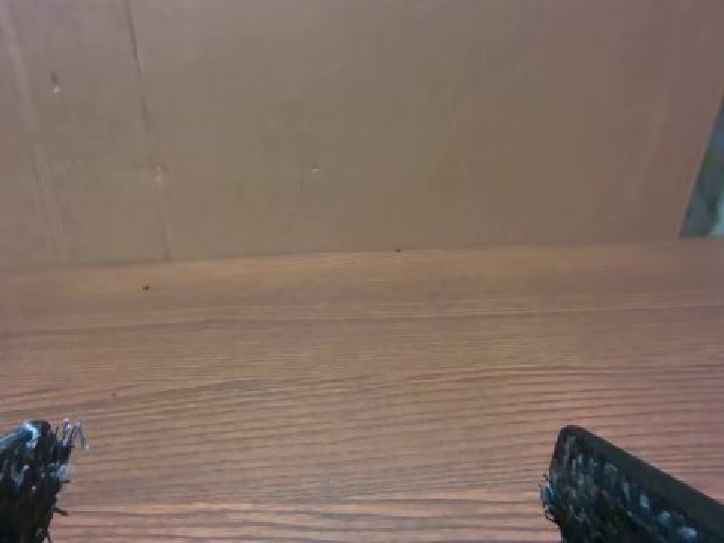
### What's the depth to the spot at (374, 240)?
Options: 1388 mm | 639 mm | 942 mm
639 mm

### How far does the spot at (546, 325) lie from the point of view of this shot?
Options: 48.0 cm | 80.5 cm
48.0 cm

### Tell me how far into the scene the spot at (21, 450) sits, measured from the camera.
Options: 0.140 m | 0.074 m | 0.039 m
0.074 m

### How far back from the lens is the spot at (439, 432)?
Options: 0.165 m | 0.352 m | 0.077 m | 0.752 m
0.352 m

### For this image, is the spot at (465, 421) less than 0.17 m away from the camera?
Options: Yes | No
No

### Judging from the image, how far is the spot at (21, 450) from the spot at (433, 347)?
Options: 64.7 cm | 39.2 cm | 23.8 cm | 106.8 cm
39.2 cm

